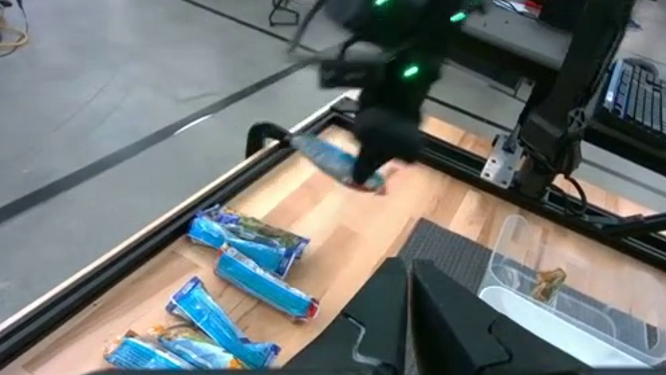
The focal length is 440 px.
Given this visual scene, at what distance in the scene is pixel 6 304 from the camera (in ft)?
4.366

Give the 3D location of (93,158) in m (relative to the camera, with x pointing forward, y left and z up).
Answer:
(1.911, 1.005, 0.120)

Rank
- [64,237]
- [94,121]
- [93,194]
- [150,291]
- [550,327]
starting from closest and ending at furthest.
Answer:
[550,327] → [150,291] → [64,237] → [93,194] → [94,121]

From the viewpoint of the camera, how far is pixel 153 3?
11.002 ft

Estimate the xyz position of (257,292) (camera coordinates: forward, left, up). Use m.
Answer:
(0.469, 0.079, -0.113)

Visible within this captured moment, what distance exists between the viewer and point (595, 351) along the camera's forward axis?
402mm

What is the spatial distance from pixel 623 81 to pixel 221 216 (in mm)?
1007

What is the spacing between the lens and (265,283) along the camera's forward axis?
0.469 meters

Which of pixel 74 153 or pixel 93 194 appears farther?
pixel 74 153

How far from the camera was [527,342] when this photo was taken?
0.061 m

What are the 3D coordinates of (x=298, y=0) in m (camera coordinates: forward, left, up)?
(3.900, 0.297, 1.644)

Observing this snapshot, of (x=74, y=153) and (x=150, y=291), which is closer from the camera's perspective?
(x=150, y=291)

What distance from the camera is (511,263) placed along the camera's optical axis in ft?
1.923

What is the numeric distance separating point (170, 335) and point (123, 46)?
9.103 ft

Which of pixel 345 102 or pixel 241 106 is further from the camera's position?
pixel 241 106

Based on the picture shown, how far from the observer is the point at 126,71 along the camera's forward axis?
8.256 feet

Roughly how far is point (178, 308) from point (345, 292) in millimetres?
178

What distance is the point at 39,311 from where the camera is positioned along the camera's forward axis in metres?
0.410

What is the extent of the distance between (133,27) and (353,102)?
2.666 meters

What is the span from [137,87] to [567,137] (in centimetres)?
231.5

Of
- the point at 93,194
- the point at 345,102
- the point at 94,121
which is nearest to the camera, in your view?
the point at 345,102

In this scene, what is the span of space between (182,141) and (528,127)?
177.5cm

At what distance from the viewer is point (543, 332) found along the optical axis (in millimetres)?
421
